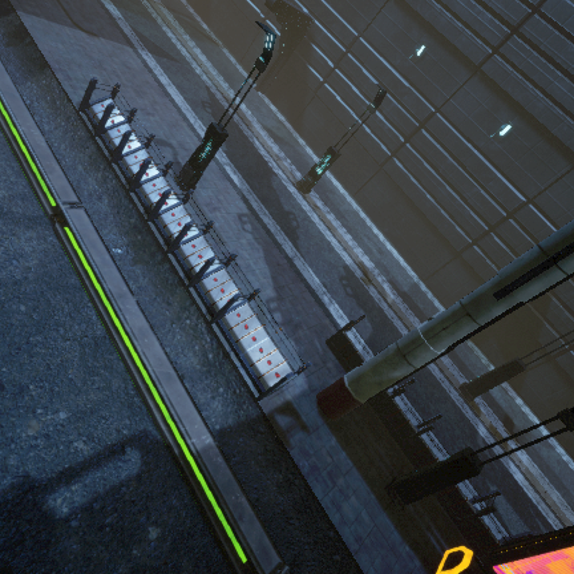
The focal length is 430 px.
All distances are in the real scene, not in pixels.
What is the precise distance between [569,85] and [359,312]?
12.7 metres

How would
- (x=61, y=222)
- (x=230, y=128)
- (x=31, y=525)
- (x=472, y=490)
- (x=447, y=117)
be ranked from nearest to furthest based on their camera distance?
(x=31, y=525) < (x=61, y=222) < (x=472, y=490) < (x=230, y=128) < (x=447, y=117)

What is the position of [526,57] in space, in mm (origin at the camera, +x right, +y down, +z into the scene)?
(10074, -9769, 18592)

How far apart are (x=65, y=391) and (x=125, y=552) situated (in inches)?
131

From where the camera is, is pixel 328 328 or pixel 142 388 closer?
pixel 142 388

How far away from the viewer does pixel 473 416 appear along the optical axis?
56.3ft

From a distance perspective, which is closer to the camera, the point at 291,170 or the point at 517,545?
the point at 517,545

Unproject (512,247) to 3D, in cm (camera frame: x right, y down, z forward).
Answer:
(1009, -184, 2017)

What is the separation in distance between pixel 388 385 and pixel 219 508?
4.77 metres

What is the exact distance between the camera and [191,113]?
18167 millimetres

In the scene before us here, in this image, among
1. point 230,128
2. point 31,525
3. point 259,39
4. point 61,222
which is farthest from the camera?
point 259,39

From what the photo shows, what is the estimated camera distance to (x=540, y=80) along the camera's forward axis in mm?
18489

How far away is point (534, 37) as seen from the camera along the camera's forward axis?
18.3 metres

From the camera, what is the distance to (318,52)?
23.7 meters

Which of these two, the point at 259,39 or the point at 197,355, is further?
the point at 259,39

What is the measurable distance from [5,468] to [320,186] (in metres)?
18.5

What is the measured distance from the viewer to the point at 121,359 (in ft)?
33.0

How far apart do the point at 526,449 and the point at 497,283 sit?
495 inches

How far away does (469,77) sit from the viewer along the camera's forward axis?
66.1ft

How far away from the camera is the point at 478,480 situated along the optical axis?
1470 cm

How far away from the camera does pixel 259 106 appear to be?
2416 cm

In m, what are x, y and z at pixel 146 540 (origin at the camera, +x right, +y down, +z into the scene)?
(-2.73, 4.85, 8.18)

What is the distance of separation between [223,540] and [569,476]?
16747 mm
